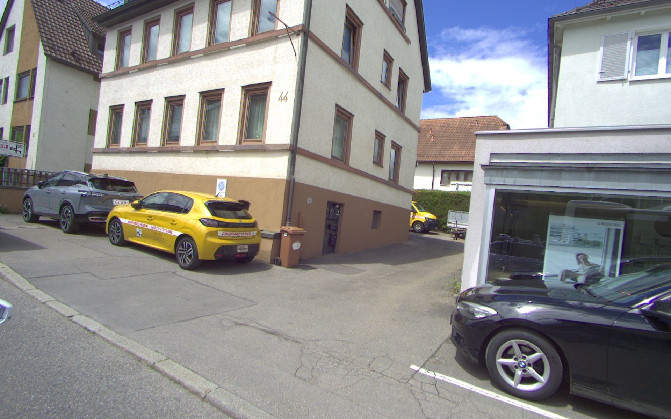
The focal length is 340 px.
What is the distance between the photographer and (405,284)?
7879mm

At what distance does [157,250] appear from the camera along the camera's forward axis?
23.5 ft

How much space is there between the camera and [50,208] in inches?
376

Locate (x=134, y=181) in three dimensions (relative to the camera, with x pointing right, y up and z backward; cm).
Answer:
(-710, 126, -1206)

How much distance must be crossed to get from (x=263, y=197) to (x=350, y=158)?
3.49 meters

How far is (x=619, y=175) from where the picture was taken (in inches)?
181

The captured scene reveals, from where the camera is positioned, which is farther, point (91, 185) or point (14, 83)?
point (14, 83)

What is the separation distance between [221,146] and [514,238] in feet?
30.6

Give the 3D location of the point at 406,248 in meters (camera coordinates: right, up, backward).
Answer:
(2.82, -1.17, -13.94)

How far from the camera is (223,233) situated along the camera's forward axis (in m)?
6.80

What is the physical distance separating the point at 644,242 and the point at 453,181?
20701mm

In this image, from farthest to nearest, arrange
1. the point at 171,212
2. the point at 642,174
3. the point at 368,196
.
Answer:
the point at 368,196
the point at 171,212
the point at 642,174

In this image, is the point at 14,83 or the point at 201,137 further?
the point at 14,83

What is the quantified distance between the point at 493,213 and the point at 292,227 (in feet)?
15.8

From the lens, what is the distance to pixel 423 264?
1077cm

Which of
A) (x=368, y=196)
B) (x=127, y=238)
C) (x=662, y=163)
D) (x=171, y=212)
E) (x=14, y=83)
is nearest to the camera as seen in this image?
(x=662, y=163)

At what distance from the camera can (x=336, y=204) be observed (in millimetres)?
10889

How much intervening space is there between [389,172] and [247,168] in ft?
21.1

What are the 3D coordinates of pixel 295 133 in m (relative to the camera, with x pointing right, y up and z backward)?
(-1.05, 2.05, -8.61)

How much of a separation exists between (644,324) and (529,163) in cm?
356

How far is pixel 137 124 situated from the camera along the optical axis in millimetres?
12406

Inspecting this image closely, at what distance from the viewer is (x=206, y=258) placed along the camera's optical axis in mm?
6546

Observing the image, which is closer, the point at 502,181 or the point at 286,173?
the point at 502,181
